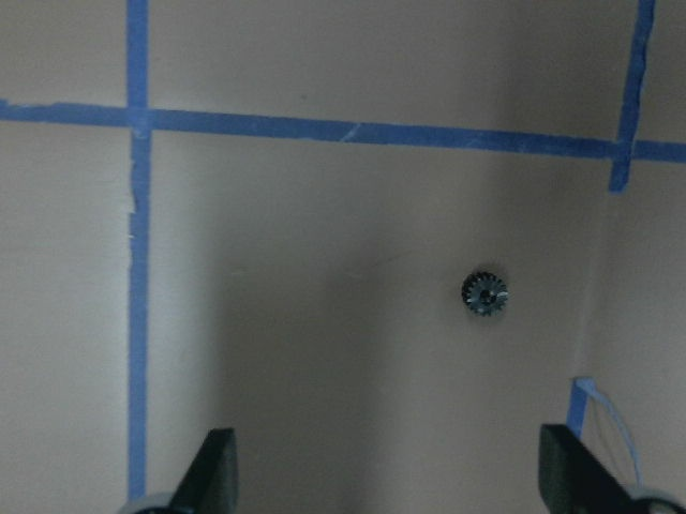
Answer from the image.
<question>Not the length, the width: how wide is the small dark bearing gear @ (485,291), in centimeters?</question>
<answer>It's about 2.4 cm across.</answer>
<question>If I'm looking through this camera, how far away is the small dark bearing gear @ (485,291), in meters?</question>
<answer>Estimated at 0.258 m.</answer>
